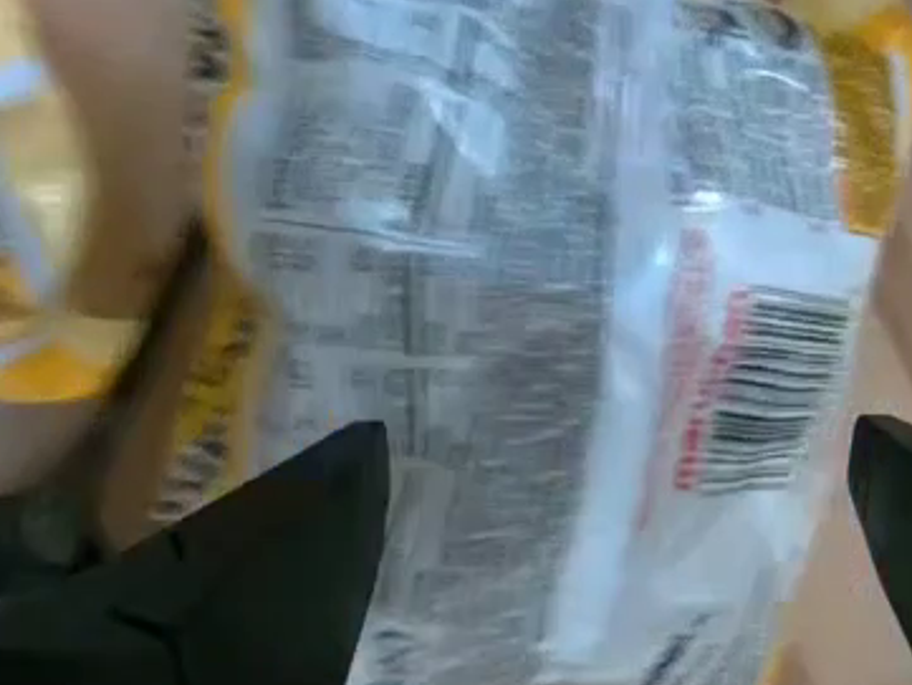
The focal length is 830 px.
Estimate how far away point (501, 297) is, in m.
0.11
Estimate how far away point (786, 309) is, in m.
0.11
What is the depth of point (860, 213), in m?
0.12
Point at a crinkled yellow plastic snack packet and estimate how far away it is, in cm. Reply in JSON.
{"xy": [557, 163], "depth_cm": 10.8}
